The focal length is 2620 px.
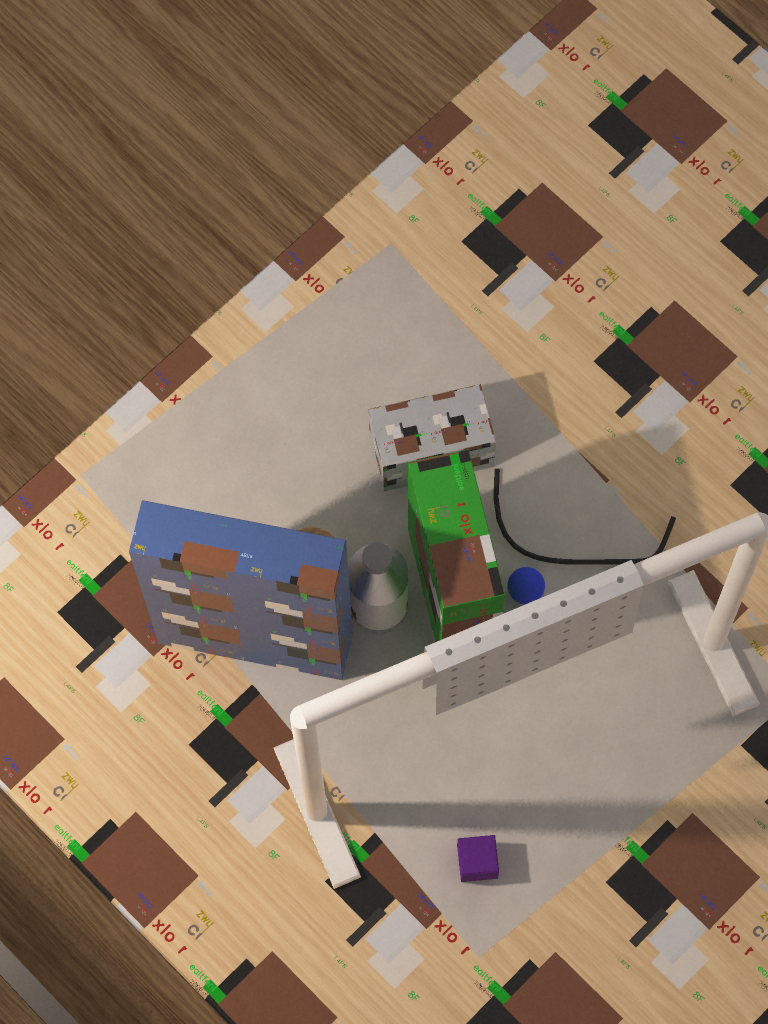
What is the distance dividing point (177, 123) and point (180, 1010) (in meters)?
1.321

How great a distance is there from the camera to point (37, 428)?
377.8 cm

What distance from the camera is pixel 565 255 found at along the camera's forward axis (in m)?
2.920

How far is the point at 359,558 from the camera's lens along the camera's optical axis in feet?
8.725

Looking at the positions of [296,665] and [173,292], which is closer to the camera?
[296,665]

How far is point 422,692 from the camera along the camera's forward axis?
275.8 cm

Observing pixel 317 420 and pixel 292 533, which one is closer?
pixel 292 533

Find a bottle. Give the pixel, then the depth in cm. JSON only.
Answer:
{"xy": [378, 588], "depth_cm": 265.4}

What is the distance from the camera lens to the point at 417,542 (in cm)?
272.1

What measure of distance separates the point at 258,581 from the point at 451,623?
239 mm

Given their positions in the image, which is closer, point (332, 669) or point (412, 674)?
point (412, 674)

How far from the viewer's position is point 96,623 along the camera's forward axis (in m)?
2.786

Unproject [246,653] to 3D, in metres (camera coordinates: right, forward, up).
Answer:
(-0.144, 2.740, -0.148)

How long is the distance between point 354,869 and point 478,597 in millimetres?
328

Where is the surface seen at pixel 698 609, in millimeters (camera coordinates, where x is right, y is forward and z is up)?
(332, 2772, -103)

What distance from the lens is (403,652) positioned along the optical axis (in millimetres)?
2772

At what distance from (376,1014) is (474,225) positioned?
2.892 feet

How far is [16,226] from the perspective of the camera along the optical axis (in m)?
3.882
